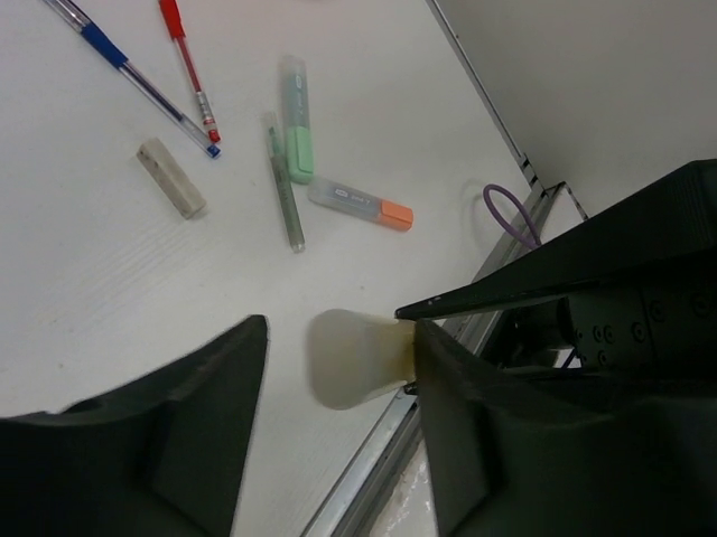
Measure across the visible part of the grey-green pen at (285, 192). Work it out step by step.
Physical size: about 12.3 cm
Endpoints: (267, 113), (299, 252)
Apparent size = sqrt((299 - 267)^2 + (252 - 113)^2) = 143 px
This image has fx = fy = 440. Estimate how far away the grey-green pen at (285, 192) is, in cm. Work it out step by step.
Depth = focal length * physical size / apparent size = 440 * 12.3 / 143 = 37.8 cm
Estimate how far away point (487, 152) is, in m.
0.590
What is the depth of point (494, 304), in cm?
15.8
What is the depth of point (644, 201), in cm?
11.8
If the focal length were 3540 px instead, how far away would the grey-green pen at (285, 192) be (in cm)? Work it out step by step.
Depth = focal length * physical size / apparent size = 3540 * 12.3 / 143 = 304.5 cm
